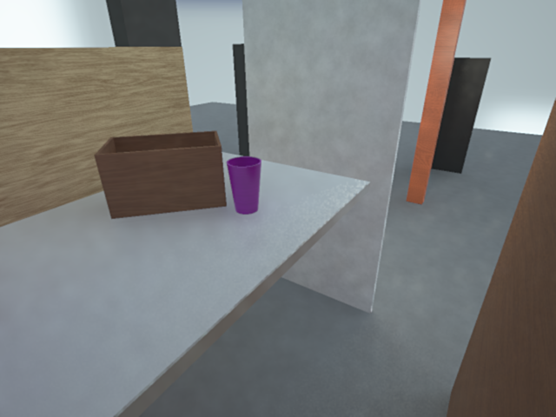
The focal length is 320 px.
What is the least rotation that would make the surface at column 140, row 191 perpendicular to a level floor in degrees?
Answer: 0
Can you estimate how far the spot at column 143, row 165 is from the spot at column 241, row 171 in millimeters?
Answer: 202
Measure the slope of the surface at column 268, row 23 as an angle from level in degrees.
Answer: 90
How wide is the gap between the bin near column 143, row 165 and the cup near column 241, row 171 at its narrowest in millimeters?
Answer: 13
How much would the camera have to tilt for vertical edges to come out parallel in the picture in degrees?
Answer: 26
